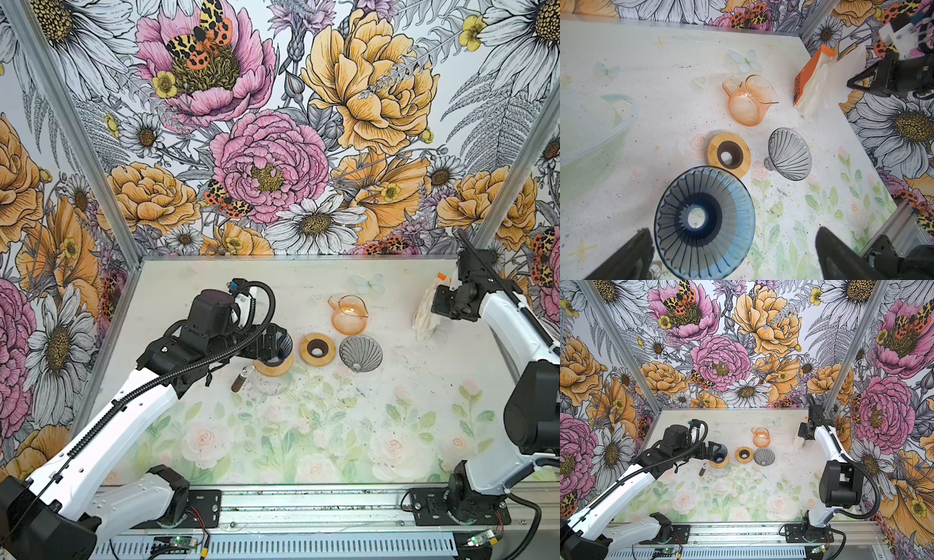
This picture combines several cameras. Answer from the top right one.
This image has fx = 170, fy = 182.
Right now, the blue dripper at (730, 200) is 4 inches from the gripper tips.
